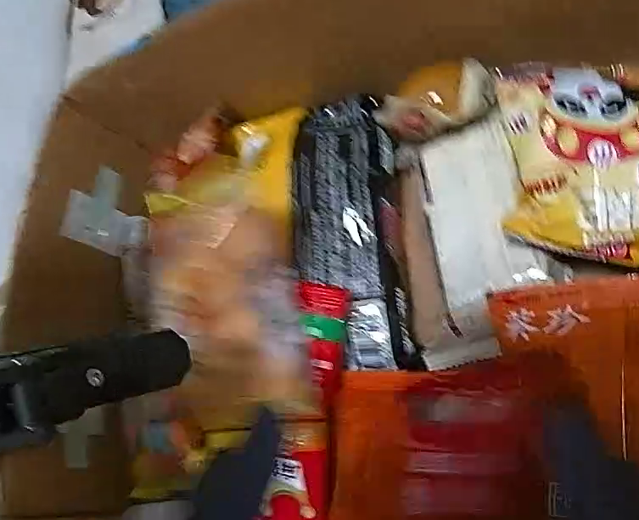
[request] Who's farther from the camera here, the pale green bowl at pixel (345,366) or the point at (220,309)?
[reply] not in view
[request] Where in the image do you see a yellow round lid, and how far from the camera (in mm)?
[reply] no yellow round lid in view
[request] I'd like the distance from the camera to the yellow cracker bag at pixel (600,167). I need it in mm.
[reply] about 179 mm
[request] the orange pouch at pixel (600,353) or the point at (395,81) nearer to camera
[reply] the orange pouch at pixel (600,353)
